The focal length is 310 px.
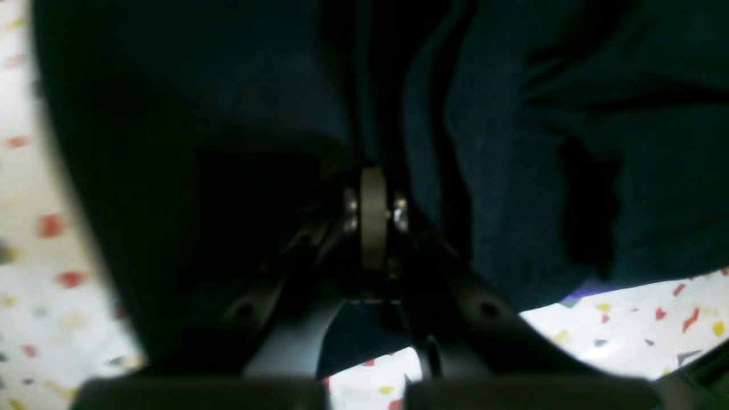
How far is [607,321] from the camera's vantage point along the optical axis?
189 millimetres

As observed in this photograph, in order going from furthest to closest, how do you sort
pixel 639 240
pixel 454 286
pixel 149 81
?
pixel 639 240, pixel 149 81, pixel 454 286

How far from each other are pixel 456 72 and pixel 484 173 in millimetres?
45

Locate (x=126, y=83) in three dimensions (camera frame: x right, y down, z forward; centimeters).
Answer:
(-9.1, -4.7, 11.4)

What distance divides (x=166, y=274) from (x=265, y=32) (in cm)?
11.4

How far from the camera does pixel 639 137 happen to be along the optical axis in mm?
147

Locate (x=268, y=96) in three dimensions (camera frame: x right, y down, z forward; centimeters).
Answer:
(-4.1, -4.5, 12.4)

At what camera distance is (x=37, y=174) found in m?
0.119

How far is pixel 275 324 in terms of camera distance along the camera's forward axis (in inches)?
2.38

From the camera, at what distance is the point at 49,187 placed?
0.121 m

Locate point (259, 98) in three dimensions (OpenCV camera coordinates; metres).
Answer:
(-0.044, -0.044, 0.124)

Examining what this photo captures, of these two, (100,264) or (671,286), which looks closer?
(100,264)

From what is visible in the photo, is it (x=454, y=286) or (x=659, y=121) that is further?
(x=659, y=121)

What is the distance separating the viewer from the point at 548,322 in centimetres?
18.7

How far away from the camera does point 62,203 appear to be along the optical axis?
12.4 centimetres

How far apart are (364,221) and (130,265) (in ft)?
0.377

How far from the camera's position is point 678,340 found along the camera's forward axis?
0.200 meters

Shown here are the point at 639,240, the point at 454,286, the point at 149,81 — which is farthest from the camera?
the point at 639,240

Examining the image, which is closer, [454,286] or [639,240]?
[454,286]

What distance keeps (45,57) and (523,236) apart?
207mm

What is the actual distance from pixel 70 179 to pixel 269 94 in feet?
0.282

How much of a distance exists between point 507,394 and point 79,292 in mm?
178

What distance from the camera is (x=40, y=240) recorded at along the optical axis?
0.417 ft
